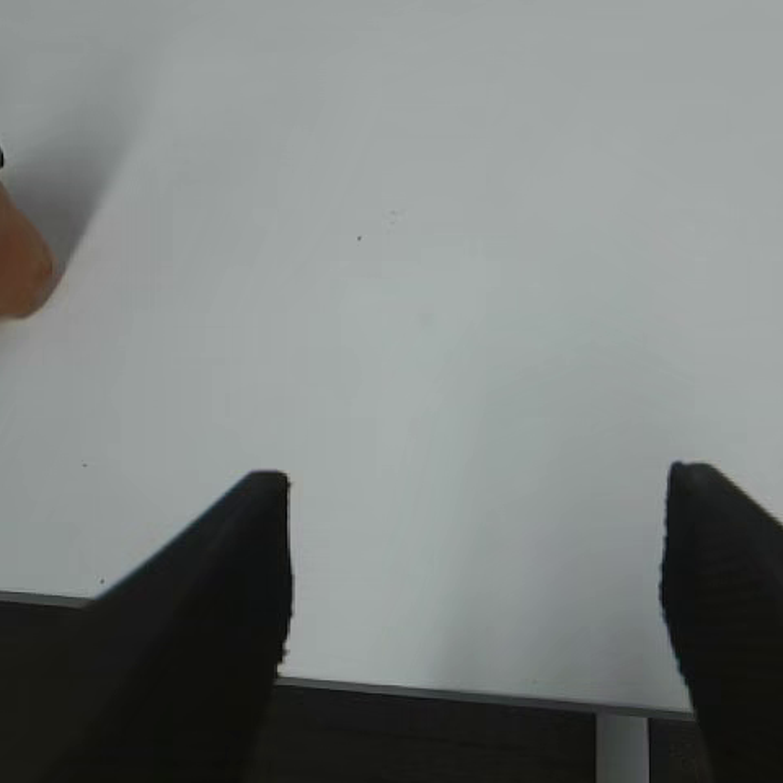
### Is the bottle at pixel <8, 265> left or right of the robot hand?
Left

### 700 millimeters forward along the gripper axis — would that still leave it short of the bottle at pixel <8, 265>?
Nope

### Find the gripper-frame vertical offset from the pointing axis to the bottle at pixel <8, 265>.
53 millimeters down

